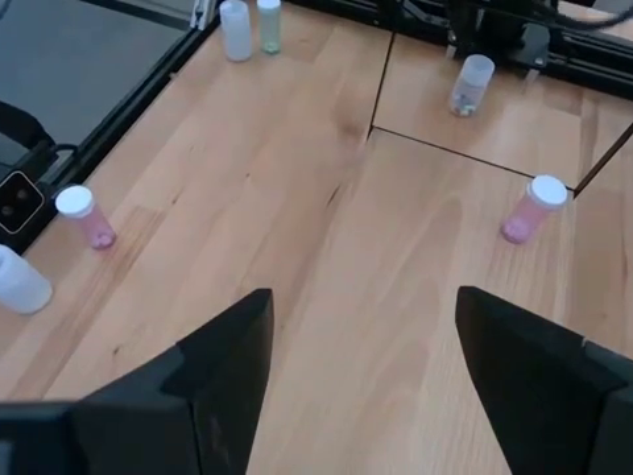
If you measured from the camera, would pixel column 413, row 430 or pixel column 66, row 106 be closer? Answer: pixel column 413, row 430
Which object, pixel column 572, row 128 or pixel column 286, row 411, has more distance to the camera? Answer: pixel column 572, row 128
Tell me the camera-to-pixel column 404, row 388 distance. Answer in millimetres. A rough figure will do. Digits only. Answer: 288
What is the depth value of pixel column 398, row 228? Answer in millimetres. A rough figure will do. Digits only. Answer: 356
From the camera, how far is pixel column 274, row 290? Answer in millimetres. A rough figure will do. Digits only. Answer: 371
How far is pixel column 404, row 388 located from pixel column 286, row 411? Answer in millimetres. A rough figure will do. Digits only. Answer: 81
